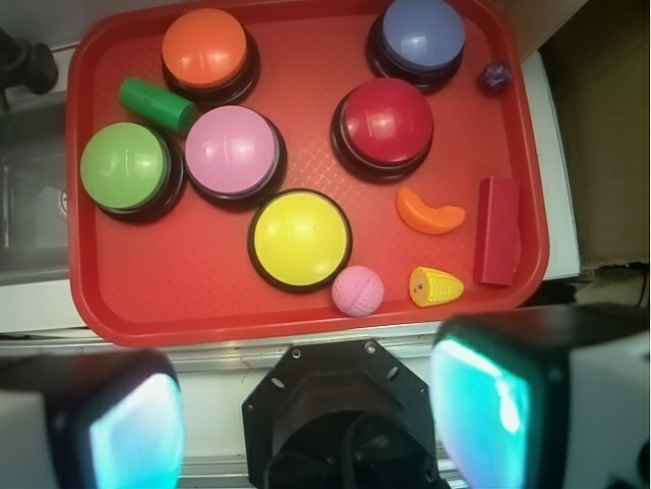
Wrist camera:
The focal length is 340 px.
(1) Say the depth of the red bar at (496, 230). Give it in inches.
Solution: 11.3
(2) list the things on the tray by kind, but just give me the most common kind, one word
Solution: Buttons
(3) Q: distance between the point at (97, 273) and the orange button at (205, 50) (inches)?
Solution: 8.3
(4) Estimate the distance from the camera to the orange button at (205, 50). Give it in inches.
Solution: 10.3
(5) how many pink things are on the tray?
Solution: Two pink things
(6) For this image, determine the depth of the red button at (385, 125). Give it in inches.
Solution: 10.2
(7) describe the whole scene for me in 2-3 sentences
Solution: A red tray holds several colourful domed buttons with dark bases, along with small items such as a green cylinder, a toy corn cob, a textured ball and a red block. The tray sits on a light surface with a metal sink-like basin to the left. Two gripper fingers with glowing blue-green pads and a black mounting plate show along the bottom edge.
